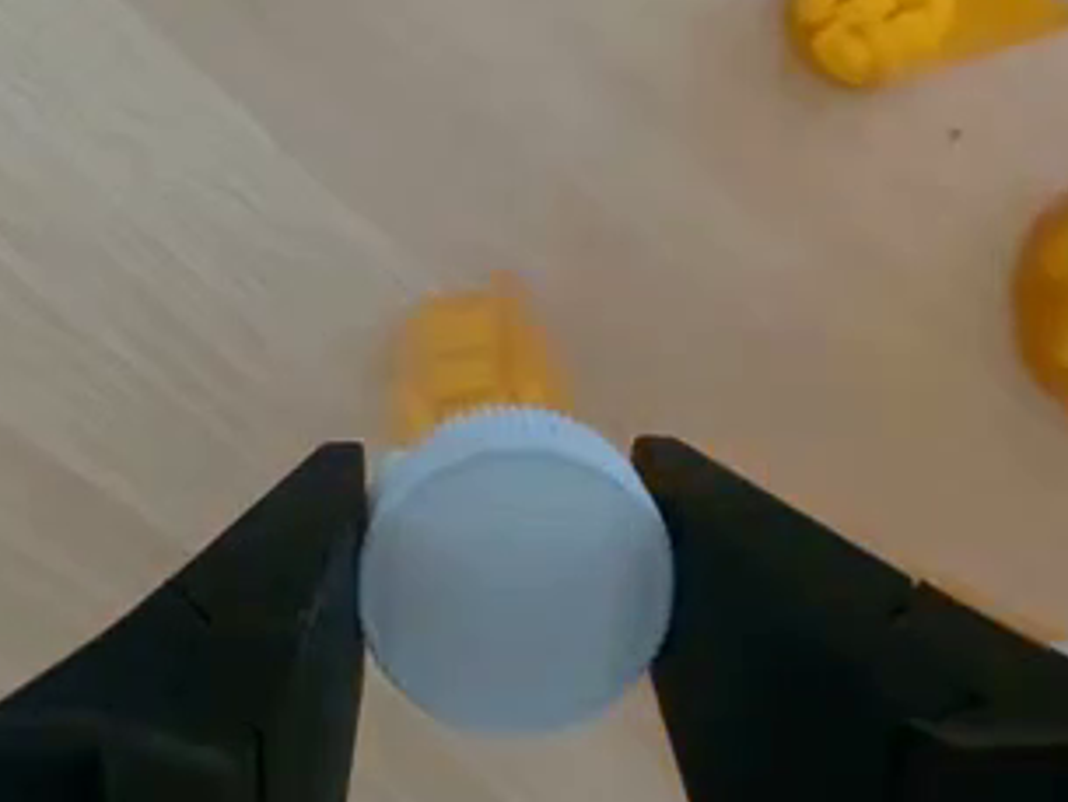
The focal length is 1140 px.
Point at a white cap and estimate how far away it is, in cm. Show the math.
Location: (512, 548)
Endpoints: (516, 411), (516, 730)
Apparent span = 730 - 411 = 319 px
Real span ~ 2.6 cm
Depth = focal length * real span / apparent span = 1140 * 2.6 / 319 = 9.3 cm
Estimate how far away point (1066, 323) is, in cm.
15.1
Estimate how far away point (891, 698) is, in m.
0.060
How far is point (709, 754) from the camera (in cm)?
8.4
